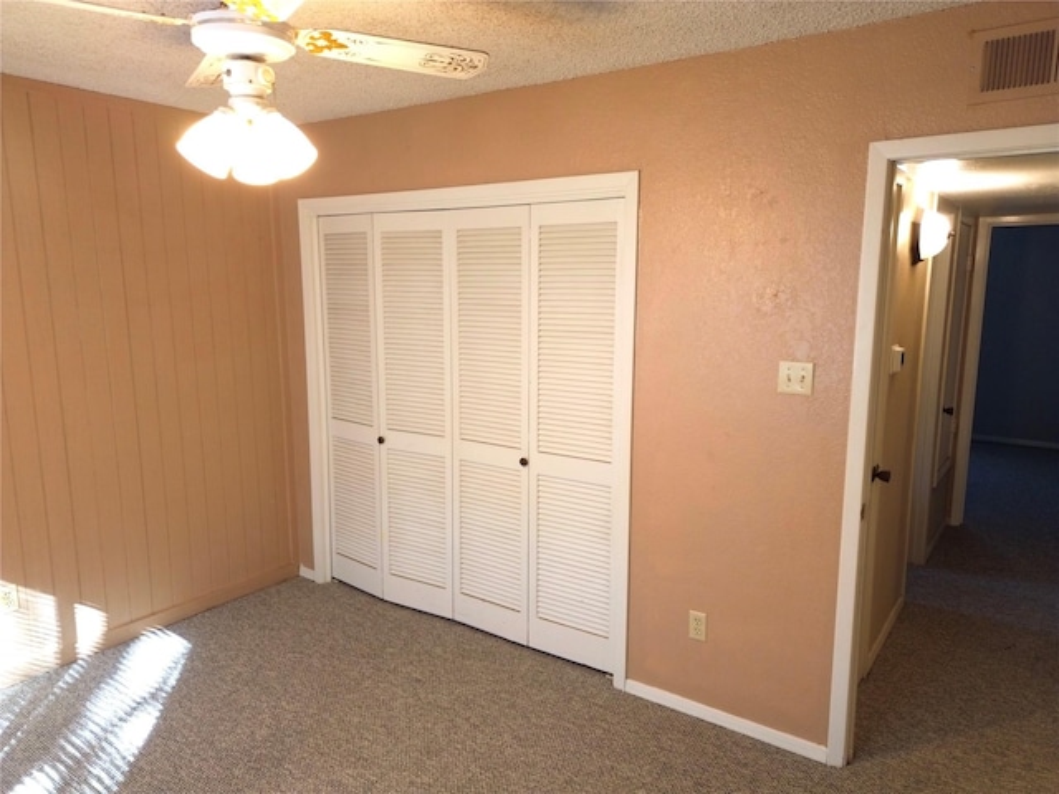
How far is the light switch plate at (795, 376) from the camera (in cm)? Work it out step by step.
Edges: (777, 378), (813, 378)
True span ≈ 11.8 cm
Apparent span = 813 − 777 = 36 px
Focal length ≈ 690 px
Depth = focal length × true span ÷ apparent span = 690 × 11.8 ÷ 36 = 226.2 cm
